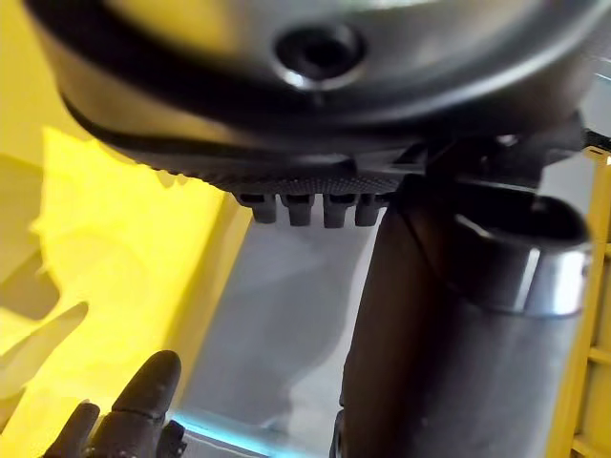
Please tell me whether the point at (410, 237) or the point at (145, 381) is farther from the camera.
the point at (145, 381)
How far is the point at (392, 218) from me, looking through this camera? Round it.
0.06 m
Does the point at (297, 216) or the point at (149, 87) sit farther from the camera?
the point at (297, 216)
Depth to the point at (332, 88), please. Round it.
0.04 m
